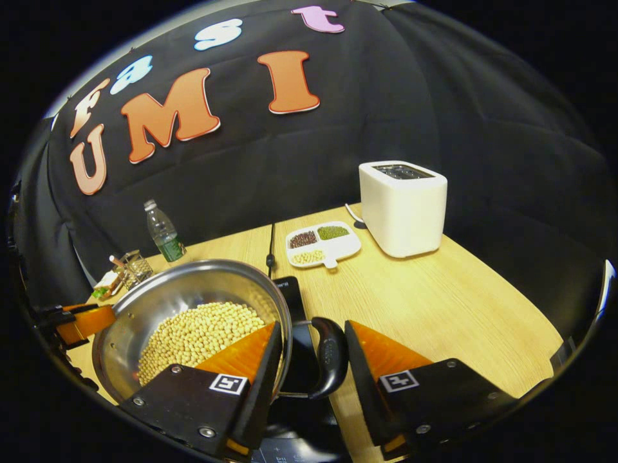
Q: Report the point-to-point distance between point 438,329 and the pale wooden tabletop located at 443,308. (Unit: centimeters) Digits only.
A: 4.4
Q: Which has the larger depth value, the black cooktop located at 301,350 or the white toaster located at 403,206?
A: white toaster
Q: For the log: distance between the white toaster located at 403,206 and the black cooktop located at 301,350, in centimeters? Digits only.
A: 28.6
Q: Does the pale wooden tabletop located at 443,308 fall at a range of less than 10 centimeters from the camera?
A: No.
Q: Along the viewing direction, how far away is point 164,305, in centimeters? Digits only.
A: 23.0
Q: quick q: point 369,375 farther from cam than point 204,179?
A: No.
